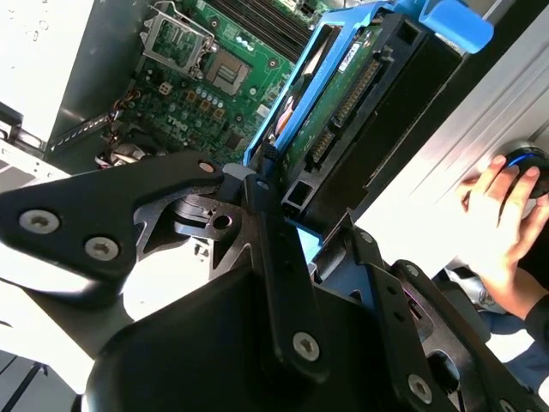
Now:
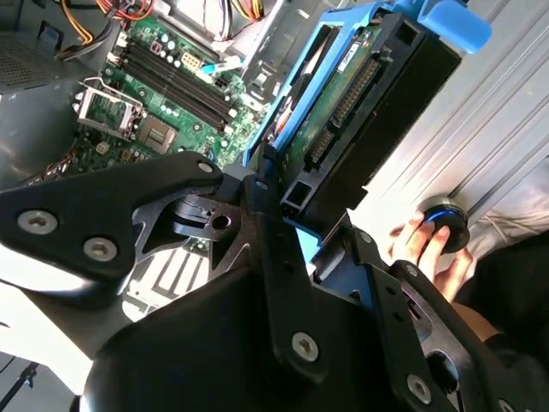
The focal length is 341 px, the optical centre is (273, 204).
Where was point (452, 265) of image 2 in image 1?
[532, 213]
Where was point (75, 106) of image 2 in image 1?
[143, 35]
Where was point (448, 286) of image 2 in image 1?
[527, 235]
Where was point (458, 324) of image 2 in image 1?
on the gripper
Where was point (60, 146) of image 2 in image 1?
[119, 85]
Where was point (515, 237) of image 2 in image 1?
out of view
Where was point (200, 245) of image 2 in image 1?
hidden
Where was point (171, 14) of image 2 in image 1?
out of view
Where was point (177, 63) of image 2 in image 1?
out of view
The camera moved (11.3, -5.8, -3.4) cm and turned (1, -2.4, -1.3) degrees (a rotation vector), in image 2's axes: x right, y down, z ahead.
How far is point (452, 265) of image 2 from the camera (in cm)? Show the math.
Same point in image 1: (532, 213)
Lens distortion: small
Corrected for the turn = (532, 213) rotated by (-1, 2.4, 1.3) degrees = (555, 226)
Shift in x = 555 - 452 = 103 px
Pixels from centre = 555 - 273 = 282 px
Depth = (focal length × move right - pixels from centre × move ahead) / shift = (341 × 11.3 - 282 × (-3.4)) / 103 = (3853.3 - (-958.8)) / 103 = 4812.1 / 103 = 46.7 cm
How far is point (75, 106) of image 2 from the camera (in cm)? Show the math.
Same point in image 1: (143, 35)
Lens distortion: small
Corrected for the turn = (143, 35) rotated by (-1, 2.4, 1.3) degrees = (164, 42)
Shift in x = 164 - 75 = 89 px
Pixels from centre = 164 - 273 = -109 px
Depth = (focal length × move right - pixels from centre × move ahead) / shift = (341 × 11.3 - (-109) × (-3.4)) / 89 = (3853.3 - 370.6) / 89 = 3482.7 / 89 = 39.1 cm
